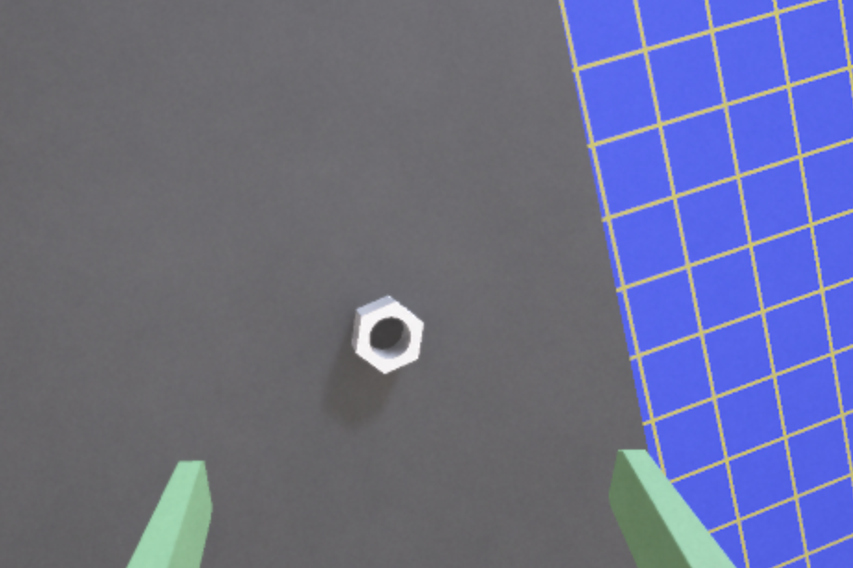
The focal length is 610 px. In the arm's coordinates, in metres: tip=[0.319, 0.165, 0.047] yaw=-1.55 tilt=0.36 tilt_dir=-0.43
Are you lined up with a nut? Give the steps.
Nut: at (400, 346)
Spot straight below the gripper: (377, 411)
Gap right in the picture ≈ 0.006 m
Gap up in the picture ≈ 0.019 m
Picture right, in the arm's axes = (cos(yaw), sin(yaw)) = (cos(-1.55), sin(-1.55)) = (0.021, -1.000)
Picture up, in the arm's axes = (-sin(yaw), cos(yaw)) = (1.000, 0.021)
Move = gap right × picture right + gap up × picture up = 0.006 × (0.021, -1.000) + 0.019 × (1.000, 0.021) = (0.019, -0.006) m
Target = tip + move = (0.319, 0.165) + (0.019, -0.006) = (0.338, 0.159) m
Length of the move = √(0.019² + (-0.006)²) = 0.01992 m
Lined up (within 0.02 m)? 0.01992 < 0.02, so yes
